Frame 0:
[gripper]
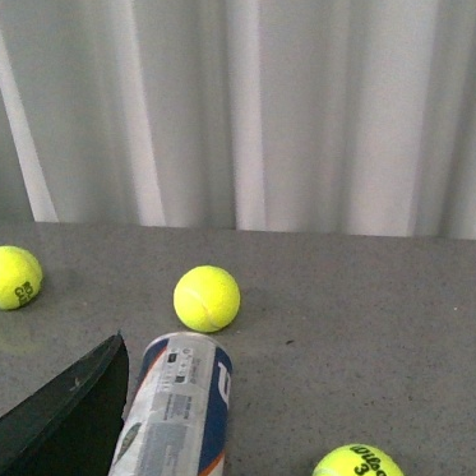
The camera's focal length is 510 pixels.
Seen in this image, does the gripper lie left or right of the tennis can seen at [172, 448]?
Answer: right
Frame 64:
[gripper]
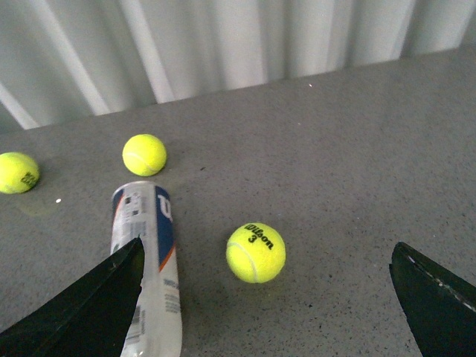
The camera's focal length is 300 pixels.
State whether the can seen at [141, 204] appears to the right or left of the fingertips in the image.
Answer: left
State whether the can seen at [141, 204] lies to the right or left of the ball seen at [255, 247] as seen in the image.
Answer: left
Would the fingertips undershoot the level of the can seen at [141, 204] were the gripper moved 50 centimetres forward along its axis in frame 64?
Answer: no
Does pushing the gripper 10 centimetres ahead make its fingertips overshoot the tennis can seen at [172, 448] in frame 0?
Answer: no
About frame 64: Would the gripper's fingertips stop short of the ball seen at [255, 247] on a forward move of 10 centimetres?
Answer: yes
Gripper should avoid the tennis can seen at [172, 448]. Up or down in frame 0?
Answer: up
